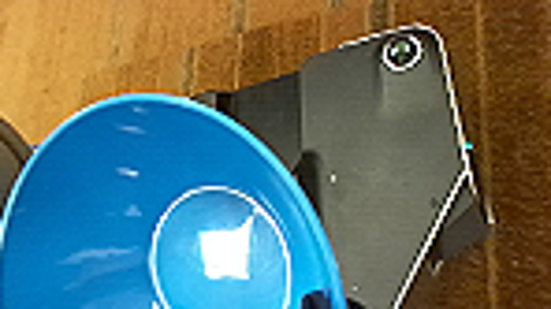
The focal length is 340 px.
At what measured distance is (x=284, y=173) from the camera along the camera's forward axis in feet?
0.450

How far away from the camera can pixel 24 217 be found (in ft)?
0.559

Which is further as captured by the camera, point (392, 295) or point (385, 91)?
point (385, 91)

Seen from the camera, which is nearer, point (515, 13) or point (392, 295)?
point (392, 295)

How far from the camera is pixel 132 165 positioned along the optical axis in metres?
0.177

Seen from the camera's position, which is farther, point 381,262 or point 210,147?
point 381,262

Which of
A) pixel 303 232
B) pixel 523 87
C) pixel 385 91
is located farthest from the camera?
pixel 523 87

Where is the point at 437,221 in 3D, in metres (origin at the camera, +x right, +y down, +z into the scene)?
(0.201, 0.084, 0.417)

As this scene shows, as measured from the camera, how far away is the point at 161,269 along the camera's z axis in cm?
20.1

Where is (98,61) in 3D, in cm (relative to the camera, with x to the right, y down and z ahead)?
(-70.7, -37.3, 134.9)

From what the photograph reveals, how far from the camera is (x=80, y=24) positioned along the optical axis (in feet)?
4.818

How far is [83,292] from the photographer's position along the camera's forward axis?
0.183m

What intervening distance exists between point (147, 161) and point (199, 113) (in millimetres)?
53

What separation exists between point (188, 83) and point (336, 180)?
76.1 cm

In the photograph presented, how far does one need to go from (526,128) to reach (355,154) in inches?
16.18

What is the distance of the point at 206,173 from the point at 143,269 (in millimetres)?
77

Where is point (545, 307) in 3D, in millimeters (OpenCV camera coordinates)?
(474, 269, 586)

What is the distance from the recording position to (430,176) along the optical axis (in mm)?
437

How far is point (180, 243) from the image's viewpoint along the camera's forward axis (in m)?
0.198

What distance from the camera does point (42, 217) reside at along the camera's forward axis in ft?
0.572

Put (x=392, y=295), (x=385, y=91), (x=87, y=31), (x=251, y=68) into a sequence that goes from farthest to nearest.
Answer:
(x=87, y=31) → (x=251, y=68) → (x=385, y=91) → (x=392, y=295)

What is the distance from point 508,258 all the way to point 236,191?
2.168ft

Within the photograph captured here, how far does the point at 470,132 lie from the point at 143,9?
3.931ft
